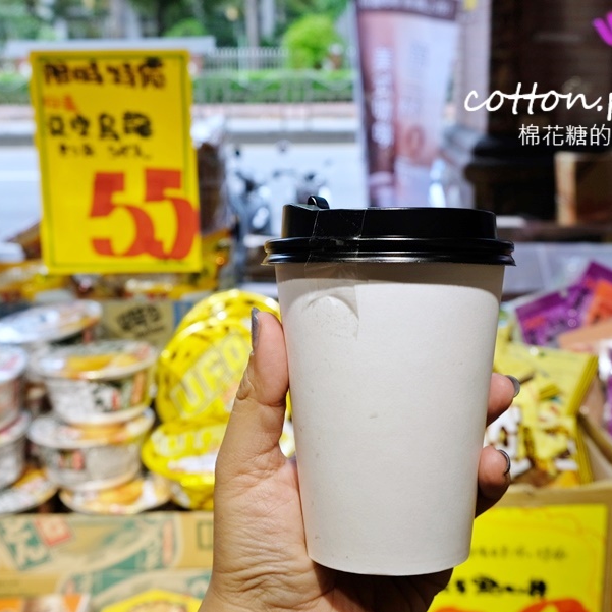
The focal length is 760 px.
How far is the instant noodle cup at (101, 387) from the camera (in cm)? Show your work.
Endpoints: (31, 368), (155, 361)
True size: about 15.4 cm
Size in pixels = sqrt((155 - 31)^2 + (368 - 361)^2) = 124 px
Depth = focal length * true size / size in pixels = 760 * 15.4 / 124 = 94.4 cm
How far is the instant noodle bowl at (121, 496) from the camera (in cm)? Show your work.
Endpoints: (64, 506), (168, 487)
True size: about 13.7 cm
Size in pixels = sqrt((168 - 64)^2 + (506 - 487)^2) = 106 px
Depth = focal length * true size / size in pixels = 760 * 13.7 / 106 = 98.2 cm
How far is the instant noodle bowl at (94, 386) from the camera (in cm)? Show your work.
Endpoints: (34, 373), (157, 352)
True size: about 15.4 cm
Size in pixels = sqrt((157 - 34)^2 + (373 - 352)^2) = 125 px
Depth = focal length * true size / size in pixels = 760 * 15.4 / 125 = 93.6 cm
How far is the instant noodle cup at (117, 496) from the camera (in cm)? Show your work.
Endpoints: (64, 505), (168, 487)
True size: about 13.7 cm
Size in pixels = sqrt((168 - 64)^2 + (505 - 487)^2) = 106 px
Depth = focal length * true size / size in pixels = 760 * 13.7 / 106 = 98.2 cm
